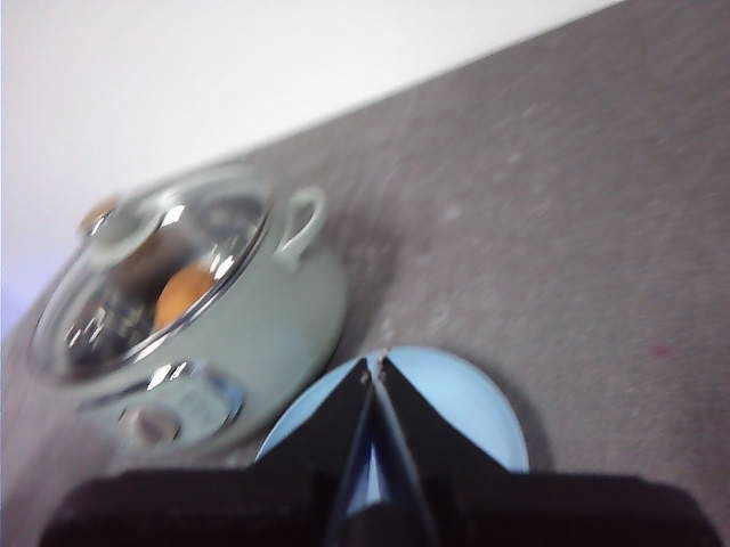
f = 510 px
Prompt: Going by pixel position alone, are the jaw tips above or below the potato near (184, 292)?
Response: below

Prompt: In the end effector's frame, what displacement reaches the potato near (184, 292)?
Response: 160 mm to the left, then 102 mm down, then 286 mm forward

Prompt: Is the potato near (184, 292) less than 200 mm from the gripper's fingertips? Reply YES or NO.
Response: NO

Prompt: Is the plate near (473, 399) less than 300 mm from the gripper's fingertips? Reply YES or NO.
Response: YES

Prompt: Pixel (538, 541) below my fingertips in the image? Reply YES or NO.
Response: YES

